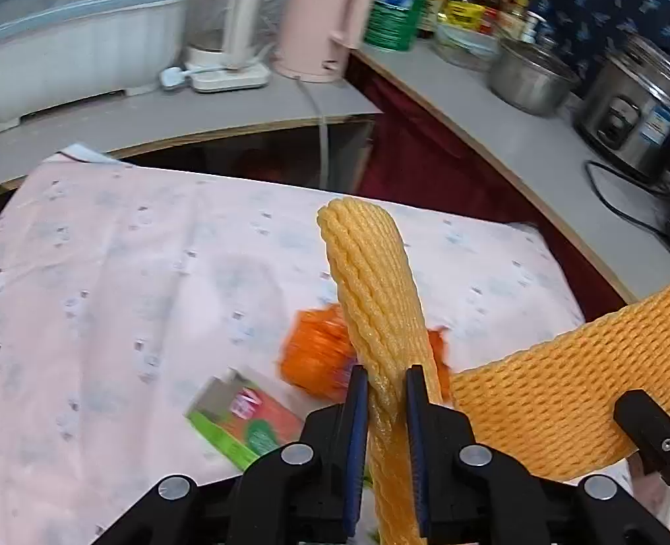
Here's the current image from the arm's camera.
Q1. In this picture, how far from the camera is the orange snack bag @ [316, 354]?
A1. About 299 mm.

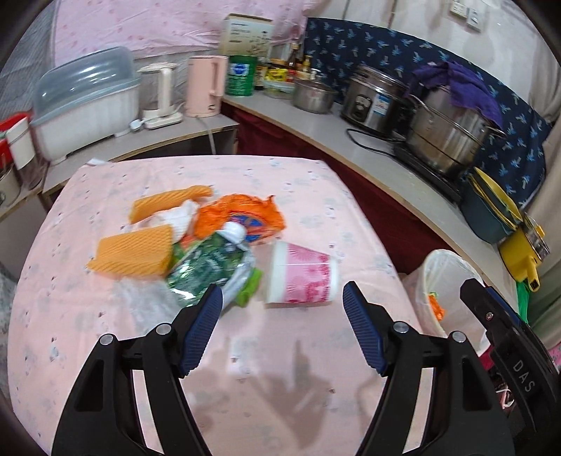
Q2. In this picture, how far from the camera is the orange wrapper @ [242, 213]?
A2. About 330 mm.

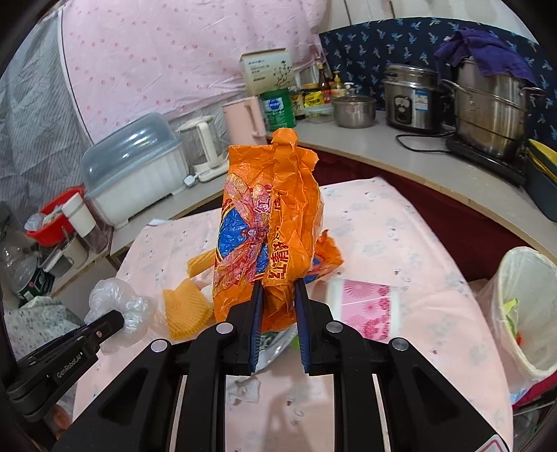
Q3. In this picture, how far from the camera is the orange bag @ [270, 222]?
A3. About 135 mm.

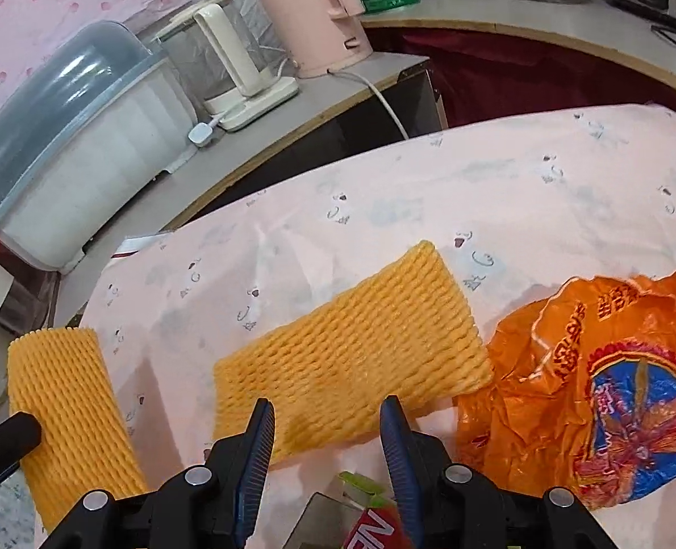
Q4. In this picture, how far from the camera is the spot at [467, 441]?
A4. About 117 mm.

